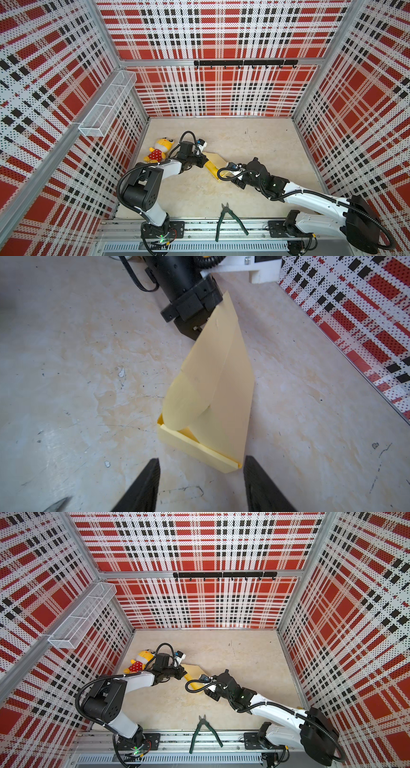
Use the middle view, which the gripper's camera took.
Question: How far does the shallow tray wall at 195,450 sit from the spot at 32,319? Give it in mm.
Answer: 337 millimetres

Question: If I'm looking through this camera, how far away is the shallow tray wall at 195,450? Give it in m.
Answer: 0.194 metres

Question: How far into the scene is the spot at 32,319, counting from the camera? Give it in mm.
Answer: 253 millimetres

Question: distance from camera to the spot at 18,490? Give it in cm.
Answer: 17.0 centimetres

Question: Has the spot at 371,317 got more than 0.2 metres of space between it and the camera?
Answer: yep

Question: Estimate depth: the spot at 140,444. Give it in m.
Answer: 0.222 metres

